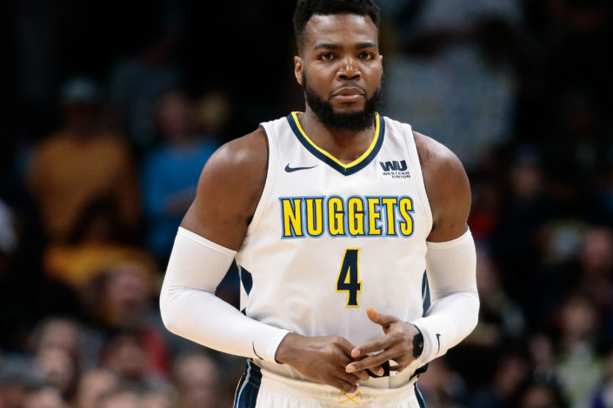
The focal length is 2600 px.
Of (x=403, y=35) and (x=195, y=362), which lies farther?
(x=403, y=35)

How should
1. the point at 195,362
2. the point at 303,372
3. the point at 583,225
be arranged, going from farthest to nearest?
1. the point at 583,225
2. the point at 195,362
3. the point at 303,372

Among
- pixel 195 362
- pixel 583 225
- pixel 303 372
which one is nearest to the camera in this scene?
pixel 303 372

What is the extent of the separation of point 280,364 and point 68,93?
44.8 ft

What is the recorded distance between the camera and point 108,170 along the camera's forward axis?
2240 cm

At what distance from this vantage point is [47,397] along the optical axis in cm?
1689

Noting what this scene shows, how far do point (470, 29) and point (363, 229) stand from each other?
1448 centimetres

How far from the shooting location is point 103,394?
17187mm

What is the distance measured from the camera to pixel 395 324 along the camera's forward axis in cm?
864

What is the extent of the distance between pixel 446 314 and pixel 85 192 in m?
13.3

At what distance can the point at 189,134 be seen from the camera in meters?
22.5

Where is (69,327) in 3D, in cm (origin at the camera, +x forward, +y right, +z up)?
(1899, -172, -90)

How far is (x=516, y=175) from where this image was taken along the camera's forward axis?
22261 mm

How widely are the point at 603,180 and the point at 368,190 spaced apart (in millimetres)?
13975

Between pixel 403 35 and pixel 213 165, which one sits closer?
pixel 213 165

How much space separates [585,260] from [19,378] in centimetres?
565

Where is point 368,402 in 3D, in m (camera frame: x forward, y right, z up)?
(9.10, 0.22, -0.69)

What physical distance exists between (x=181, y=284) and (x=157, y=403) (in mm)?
8535

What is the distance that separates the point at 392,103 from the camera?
77.1 feet

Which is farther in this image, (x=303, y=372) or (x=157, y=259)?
(x=157, y=259)

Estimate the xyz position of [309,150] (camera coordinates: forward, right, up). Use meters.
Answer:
(9.17, 0.01, 0.19)

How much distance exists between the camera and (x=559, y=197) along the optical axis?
22162mm

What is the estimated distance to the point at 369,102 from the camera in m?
9.13
